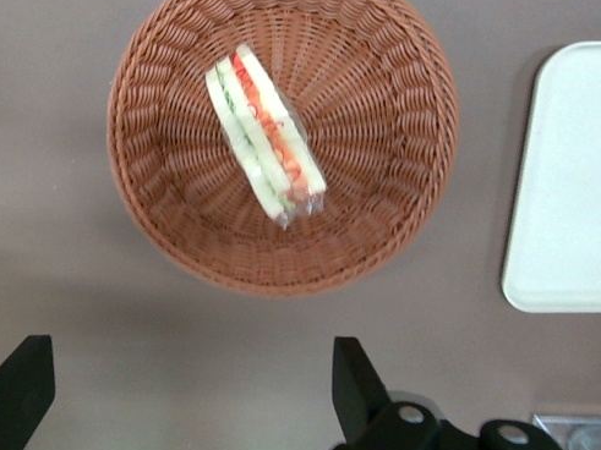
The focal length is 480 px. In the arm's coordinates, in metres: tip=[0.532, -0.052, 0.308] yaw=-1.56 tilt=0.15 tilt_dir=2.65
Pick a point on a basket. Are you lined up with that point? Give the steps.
Basket: at (349, 53)
Where the gripper would land: (240, 151)
Error right in the picture ≈ 0.096 m
Error up in the picture ≈ 0.092 m
Picture right, in the arm's axes = (cos(yaw), sin(yaw)) = (cos(-1.56), sin(-1.56)) = (0.011, -1.000)
Picture up, in the arm's axes = (-sin(yaw), cos(yaw)) = (1.000, 0.011)
Move = error right × picture right + error up × picture up = 0.096 × (0.011, -1.000) + 0.092 × (1.000, 0.011) = (0.093, -0.095) m
New position = tip + move = (0.532, -0.052) + (0.093, -0.095) = (0.625, -0.147) m
Length of the move = √(0.093² + (-0.095)²) = 0.133 m
Lined up (within 0.02 m)? 0.133 ≥ 0.02, so no
